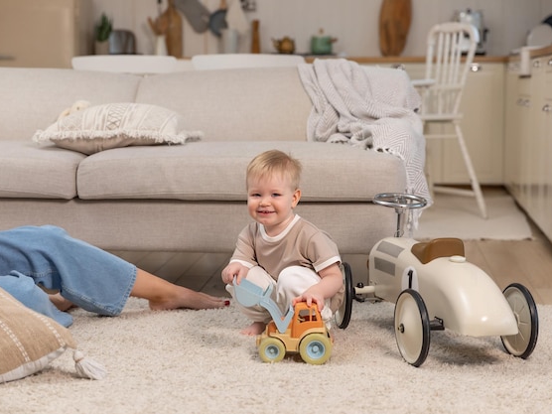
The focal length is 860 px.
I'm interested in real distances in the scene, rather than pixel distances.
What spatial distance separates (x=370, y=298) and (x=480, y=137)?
3.61 meters

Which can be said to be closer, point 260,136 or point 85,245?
point 85,245

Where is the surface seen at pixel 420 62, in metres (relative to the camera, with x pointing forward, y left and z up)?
(5.84, -0.98, 0.98)

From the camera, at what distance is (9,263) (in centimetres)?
213

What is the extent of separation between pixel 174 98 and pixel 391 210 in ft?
3.94

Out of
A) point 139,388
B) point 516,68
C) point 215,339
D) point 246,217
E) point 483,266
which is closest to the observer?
point 139,388

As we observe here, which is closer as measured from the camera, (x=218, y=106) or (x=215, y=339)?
(x=215, y=339)

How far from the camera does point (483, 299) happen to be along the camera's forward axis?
1.91 m

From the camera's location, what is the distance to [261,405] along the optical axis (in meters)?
1.66

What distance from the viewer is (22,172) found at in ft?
8.97

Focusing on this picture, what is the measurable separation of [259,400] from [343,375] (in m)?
0.24

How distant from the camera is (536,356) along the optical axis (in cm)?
203

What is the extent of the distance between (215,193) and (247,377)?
959mm

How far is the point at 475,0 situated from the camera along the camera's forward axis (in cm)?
645

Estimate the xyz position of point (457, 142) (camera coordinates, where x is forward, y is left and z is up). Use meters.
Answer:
(5.90, -1.24, 0.44)

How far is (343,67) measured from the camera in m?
3.52

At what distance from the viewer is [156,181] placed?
270 cm

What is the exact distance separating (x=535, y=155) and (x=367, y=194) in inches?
71.6

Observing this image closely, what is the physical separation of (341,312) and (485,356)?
423 mm

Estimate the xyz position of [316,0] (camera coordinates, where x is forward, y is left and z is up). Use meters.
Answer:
(6.67, -0.31, 1.59)

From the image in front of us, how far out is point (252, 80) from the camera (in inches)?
139

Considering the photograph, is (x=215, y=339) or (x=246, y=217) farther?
(x=246, y=217)

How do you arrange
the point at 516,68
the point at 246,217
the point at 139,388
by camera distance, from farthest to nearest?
1. the point at 516,68
2. the point at 246,217
3. the point at 139,388
